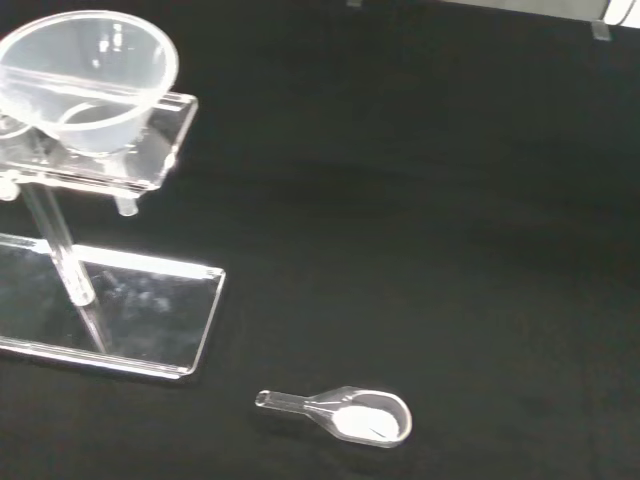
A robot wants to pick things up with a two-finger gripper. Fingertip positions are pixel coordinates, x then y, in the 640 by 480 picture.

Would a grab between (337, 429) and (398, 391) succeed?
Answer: No

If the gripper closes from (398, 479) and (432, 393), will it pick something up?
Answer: No

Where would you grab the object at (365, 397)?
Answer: [[357, 445], [380, 377]]

